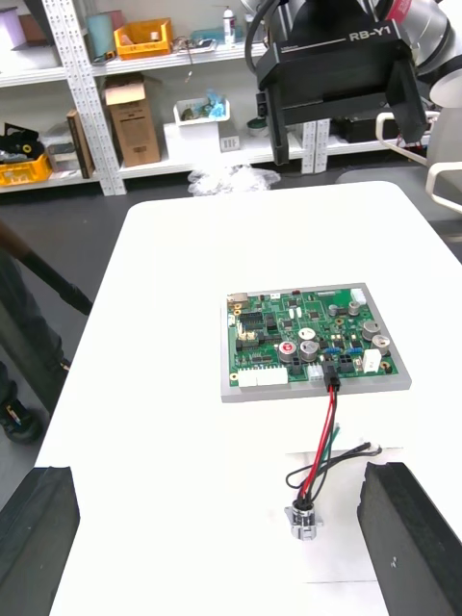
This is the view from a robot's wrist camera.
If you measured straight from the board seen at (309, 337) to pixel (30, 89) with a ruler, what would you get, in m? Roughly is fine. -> About 3.12 meters apart.
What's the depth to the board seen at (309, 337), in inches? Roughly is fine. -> Somewhere near 17 inches.
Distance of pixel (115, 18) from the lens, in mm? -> Depth: 2308 millimeters.
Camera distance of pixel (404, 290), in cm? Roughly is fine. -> About 71 centimeters.
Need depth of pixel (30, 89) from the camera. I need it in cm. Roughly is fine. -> It's about 265 centimeters away.
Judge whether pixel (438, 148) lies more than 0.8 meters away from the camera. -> Yes
